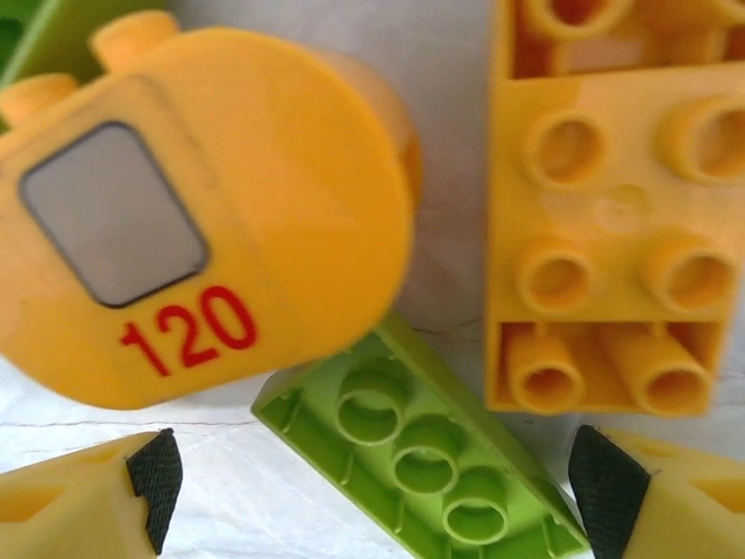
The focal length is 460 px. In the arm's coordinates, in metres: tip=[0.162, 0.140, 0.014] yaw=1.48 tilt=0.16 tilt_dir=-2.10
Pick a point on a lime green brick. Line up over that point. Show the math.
Lime green brick: pixel (419, 454)
Spot straight below the gripper: (374, 451)
Gap right in the picture ≈ 0.009 m
Gap up in the picture ≈ 0.000 m
Picture right, in the arm's axes = (cos(yaw), sin(yaw)) = (cos(1.48), sin(1.48)) = (0.091, 0.996)
Picture up, in the arm's axes = (-sin(yaw), cos(yaw)) = (-0.996, 0.091)
Move = gap right × picture right + gap up × picture up = 0.009 × (0.091, 0.996) + 0.000 × (-0.996, 0.091) = (0.001, 0.009) m
Target = tip + move = (0.162, 0.140) + (0.001, 0.009) = (0.163, 0.149) m
Distance to move = √(0.001² + 0.009²) = 0.009 m
Lined up to begin with (within 0.02 m)? 0.009 < 0.02, so yes
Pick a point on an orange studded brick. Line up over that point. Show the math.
Orange studded brick: pixel (605, 210)
Spot straight below the gripper: (374, 451)
Gap right in the picture ≈ 0.031 m
Gap up in the picture ≈ 0.054 m
Picture right, in the arm's axes = (cos(yaw), sin(yaw)) = (cos(1.48), sin(1.48)) = (0.091, 0.996)
Picture up, in the arm's axes = (-sin(yaw), cos(yaw)) = (-0.996, 0.091)
Move = gap right × picture right + gap up × picture up = 0.031 × (0.091, 0.996) + 0.054 × (-0.996, 0.091) = (-0.051, 0.036) m
Target = tip + move = (0.162, 0.140) + (-0.051, 0.036) = (0.111, 0.176) m
Distance to move = √((-0.051)² + 0.036²) = 0.062 m
Lined up to begin with (within 0.02 m)? 0.062 ≥ 0.02, so no
